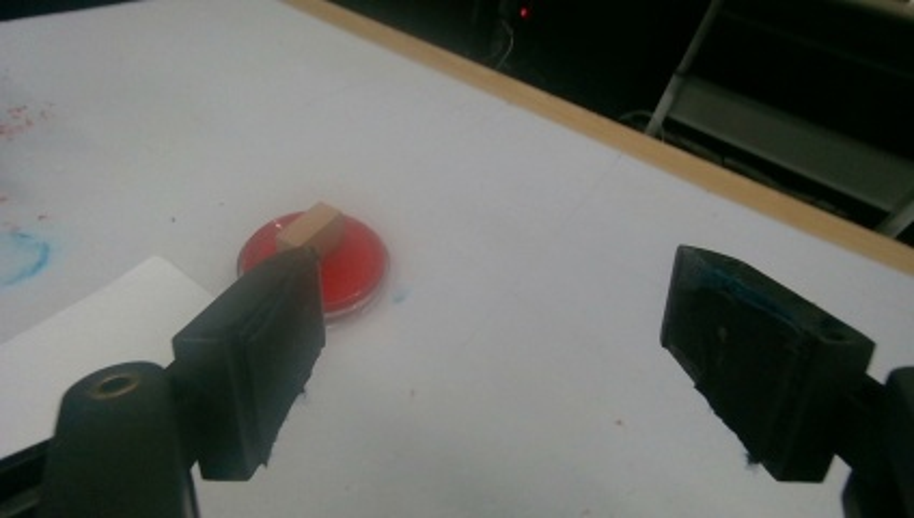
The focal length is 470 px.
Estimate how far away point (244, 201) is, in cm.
29.9
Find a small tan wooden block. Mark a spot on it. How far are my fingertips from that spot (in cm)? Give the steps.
Where the fingertips would meet: pixel (493, 286), depth: about 11.2 cm
Small tan wooden block: pixel (315, 229), depth: about 23.7 cm
Ahead = object depth - fingertip depth = 23.7 - 11.2 = 12.5 cm
Right of the fingertips: about -8.0 cm
Down from the fingertips: about -2.1 cm
Straight-line distance = sqrt(ahead^2 + right^2 + down^2) = sqrt(12.5^2 + (-8.0)^2 + (-2.1)^2) = 15.0 cm
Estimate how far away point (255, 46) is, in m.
0.466
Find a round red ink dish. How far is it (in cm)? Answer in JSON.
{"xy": [354, 264], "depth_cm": 25.6}
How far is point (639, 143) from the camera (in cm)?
48.9
